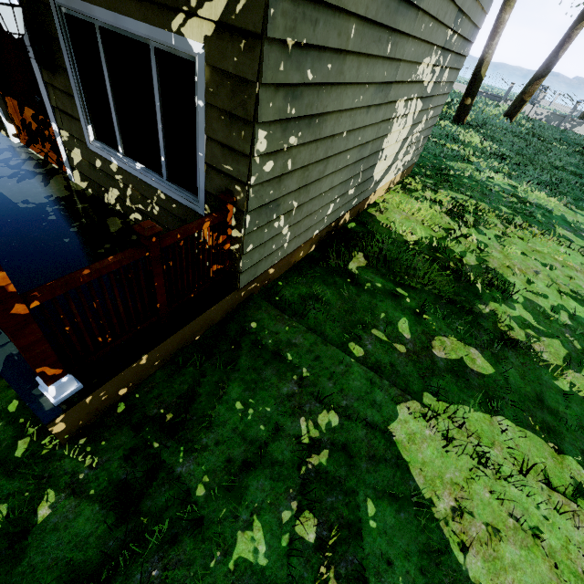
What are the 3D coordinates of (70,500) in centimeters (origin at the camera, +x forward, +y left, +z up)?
(209, 158, -149)

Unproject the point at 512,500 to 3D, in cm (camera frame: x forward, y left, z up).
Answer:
(259, -195, -185)

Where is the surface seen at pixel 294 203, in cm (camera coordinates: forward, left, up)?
(343, -3, 104)

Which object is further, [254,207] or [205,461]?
[254,207]

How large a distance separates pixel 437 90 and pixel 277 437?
7608 mm

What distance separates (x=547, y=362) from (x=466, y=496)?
256 cm

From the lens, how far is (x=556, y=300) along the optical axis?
17.6 ft

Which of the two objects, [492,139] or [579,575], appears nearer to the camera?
[579,575]

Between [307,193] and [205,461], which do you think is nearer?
[205,461]

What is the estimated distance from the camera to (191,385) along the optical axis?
2.84 metres

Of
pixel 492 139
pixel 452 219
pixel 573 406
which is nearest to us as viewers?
pixel 573 406

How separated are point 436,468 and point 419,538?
61cm

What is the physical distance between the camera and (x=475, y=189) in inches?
357

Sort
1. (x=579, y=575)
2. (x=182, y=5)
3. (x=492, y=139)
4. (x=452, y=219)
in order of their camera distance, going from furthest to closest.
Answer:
(x=492, y=139) > (x=452, y=219) > (x=579, y=575) > (x=182, y=5)

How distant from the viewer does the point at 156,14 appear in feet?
7.25

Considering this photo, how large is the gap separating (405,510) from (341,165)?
154 inches

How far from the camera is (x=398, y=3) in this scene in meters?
3.05

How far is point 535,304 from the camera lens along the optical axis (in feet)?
16.8

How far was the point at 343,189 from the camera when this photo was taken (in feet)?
15.1

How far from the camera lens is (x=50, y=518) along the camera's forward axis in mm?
2004

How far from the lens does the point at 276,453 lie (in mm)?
2553

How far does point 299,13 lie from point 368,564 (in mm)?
3956

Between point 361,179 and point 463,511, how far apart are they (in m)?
4.68
